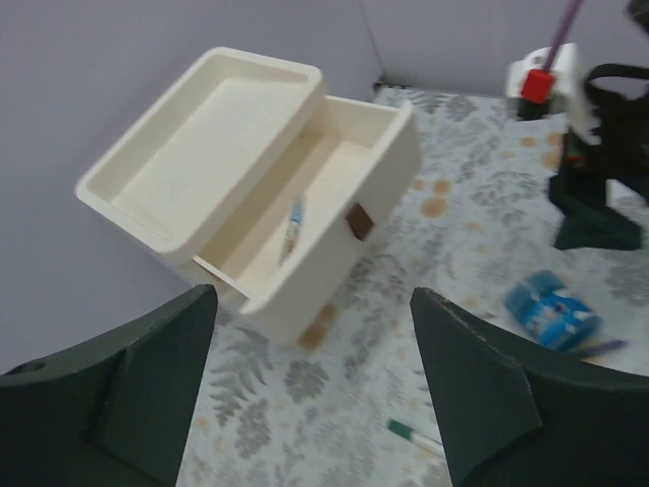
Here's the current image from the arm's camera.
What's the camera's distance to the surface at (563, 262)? About 48.0 cm
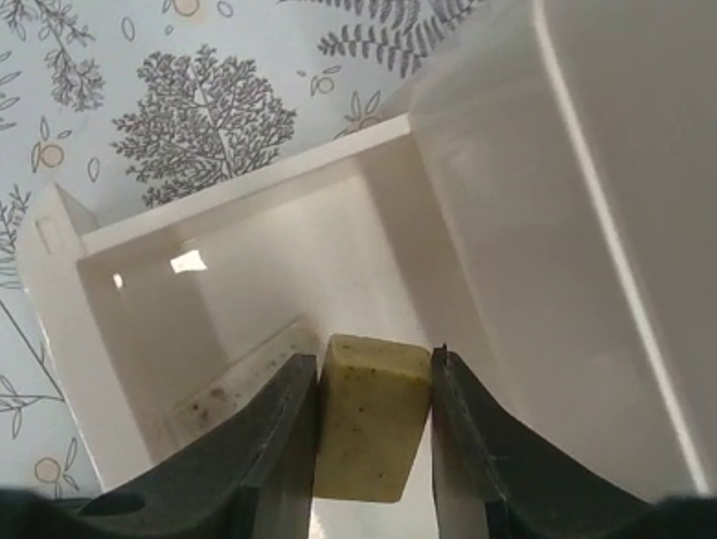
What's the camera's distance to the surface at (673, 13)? About 9.9 cm
